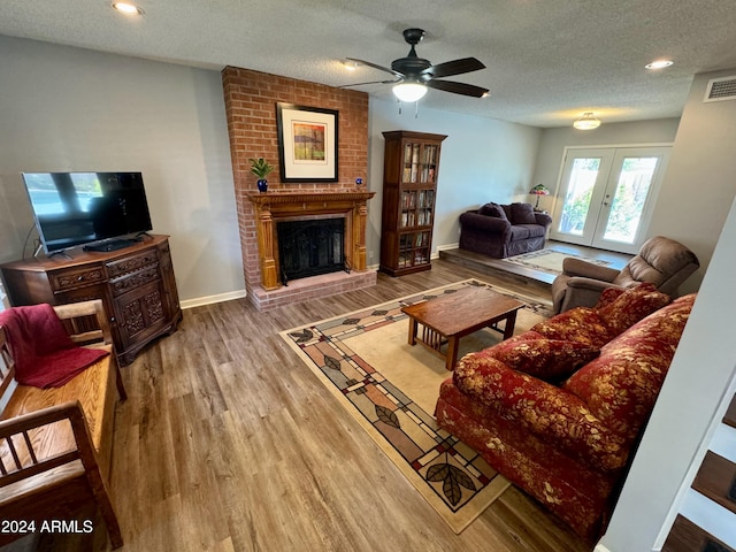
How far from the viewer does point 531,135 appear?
6762 millimetres

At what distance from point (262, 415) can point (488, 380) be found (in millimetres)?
1475

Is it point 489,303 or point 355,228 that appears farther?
point 355,228

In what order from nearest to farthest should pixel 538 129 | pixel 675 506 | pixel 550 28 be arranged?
pixel 675 506
pixel 550 28
pixel 538 129

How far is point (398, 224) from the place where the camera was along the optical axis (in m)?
4.64

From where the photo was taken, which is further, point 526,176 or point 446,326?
point 526,176

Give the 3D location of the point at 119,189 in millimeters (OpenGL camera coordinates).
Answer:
(-2109, 735, -2635)

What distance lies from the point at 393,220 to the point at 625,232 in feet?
16.3

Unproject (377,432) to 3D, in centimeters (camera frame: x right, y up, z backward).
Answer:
(6, -99, -196)

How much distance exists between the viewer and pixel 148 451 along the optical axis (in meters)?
1.81

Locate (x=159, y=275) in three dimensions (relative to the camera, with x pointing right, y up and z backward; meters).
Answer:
(-1.93, 0.01, -2.87)

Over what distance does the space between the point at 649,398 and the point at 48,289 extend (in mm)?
3448

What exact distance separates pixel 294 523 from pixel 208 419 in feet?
3.11

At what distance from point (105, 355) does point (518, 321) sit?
11.7 feet

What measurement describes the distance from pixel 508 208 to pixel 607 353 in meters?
5.39

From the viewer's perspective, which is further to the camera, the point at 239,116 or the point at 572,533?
the point at 239,116

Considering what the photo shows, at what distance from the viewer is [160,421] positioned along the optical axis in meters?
2.02

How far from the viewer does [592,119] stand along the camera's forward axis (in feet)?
16.2

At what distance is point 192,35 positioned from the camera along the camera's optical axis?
7.50ft

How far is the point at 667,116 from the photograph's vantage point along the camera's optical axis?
518cm

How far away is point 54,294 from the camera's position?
216cm

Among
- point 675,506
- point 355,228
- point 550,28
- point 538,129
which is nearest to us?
point 675,506

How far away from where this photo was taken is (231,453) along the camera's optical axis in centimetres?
181
